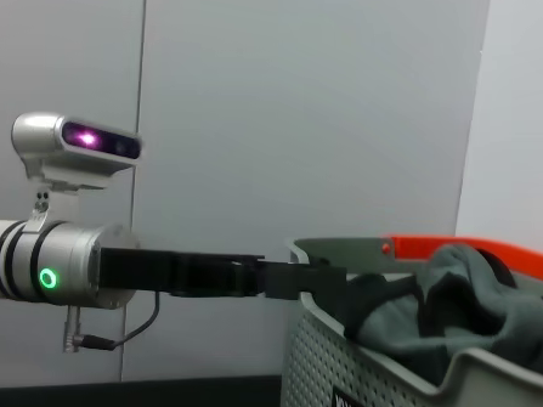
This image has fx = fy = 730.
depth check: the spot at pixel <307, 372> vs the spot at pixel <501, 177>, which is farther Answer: The spot at pixel <501, 177>
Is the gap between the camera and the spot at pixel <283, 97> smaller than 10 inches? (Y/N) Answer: N
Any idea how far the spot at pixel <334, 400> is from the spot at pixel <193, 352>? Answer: 11.9 inches
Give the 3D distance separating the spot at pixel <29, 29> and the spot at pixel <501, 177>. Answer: 20.9 inches
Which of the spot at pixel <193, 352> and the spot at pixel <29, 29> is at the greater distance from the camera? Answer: The spot at pixel <193, 352>
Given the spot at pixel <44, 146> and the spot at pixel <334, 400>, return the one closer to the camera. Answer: The spot at pixel <44, 146>
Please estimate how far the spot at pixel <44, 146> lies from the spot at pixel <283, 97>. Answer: 15.4 inches
